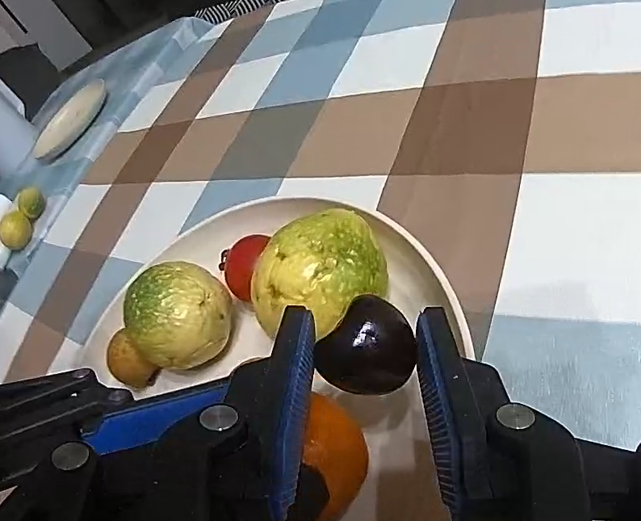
Please tell me the depth of the spot at <555, 433> as seen from the camera. Use a full sentence. -> Seen from the camera, the spot at <555, 433> lies at a depth of 7.3 cm.
Who's closer to the camera, the spot at <289, 373> or the spot at <502, 129>? Use a full sentence. -> Comparing the spot at <289, 373> with the spot at <502, 129>, the nearer to the camera is the spot at <289, 373>.
Which would the camera see as farther away: the spot at <71, 426> or the spot at <195, 53>? Use a full sentence. -> Checking the spot at <71, 426> against the spot at <195, 53>, the farther from the camera turns out to be the spot at <195, 53>.
depth of the spot at <278, 183>
Use a full sentence. -> The estimated depth of the spot at <278, 183> from the camera is 27.3 cm.
If you stretched a string from the spot at <278, 183> straight to the spot at <433, 73>, how long would it be? Use a full sentence. -> The direct distance between the spot at <278, 183> and the spot at <433, 73> works out to 10.8 cm.
